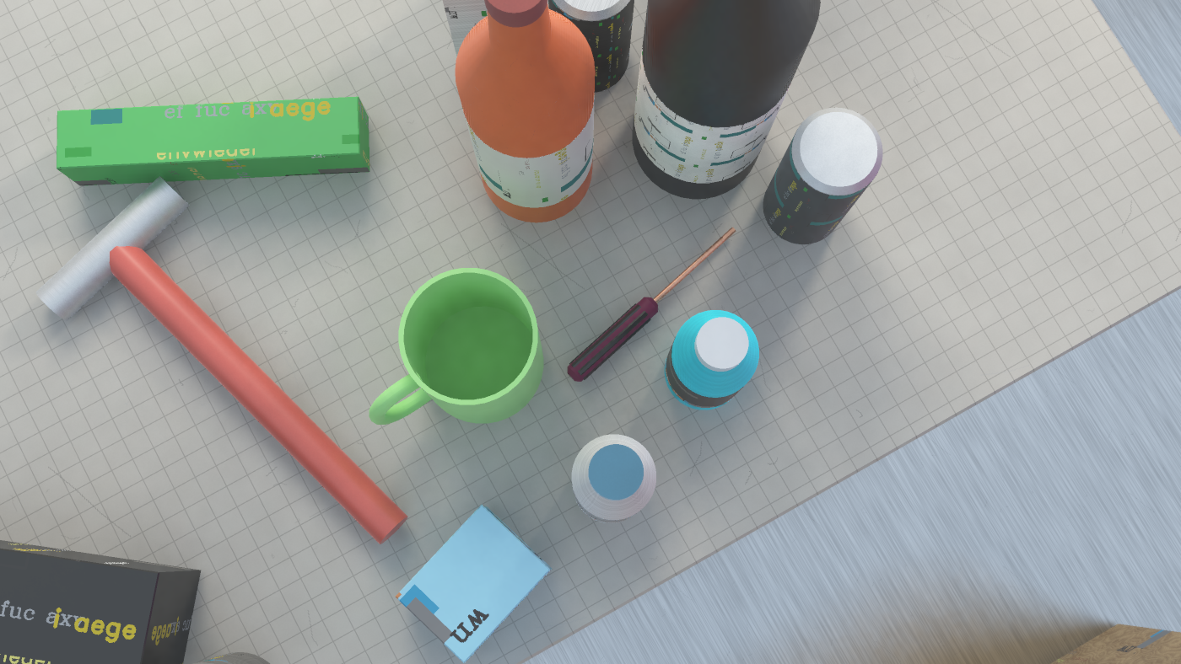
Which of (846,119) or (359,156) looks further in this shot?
(359,156)

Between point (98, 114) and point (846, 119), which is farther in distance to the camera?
point (98, 114)

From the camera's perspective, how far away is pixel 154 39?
0.919m

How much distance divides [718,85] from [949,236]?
0.285 m

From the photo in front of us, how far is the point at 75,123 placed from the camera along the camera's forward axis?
0.865 meters

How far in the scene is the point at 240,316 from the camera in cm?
88.8

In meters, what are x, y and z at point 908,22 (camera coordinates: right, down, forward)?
(0.221, -0.215, 0.925)

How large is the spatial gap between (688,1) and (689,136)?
133 millimetres

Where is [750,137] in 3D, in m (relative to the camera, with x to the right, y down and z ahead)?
(0.094, -0.115, 0.787)

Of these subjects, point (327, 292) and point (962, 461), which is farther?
point (962, 461)

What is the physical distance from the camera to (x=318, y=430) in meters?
0.858

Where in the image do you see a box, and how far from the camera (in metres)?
(213,141), 0.864 metres

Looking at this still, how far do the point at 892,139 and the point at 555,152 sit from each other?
277mm

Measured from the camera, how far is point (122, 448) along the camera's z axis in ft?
2.866

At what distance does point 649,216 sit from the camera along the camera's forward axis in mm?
901

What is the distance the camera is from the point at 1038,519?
157.4 centimetres

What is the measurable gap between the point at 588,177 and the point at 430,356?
0.158m

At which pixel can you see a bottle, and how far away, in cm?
[711, 360], 76.2 cm

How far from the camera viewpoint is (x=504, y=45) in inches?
25.56
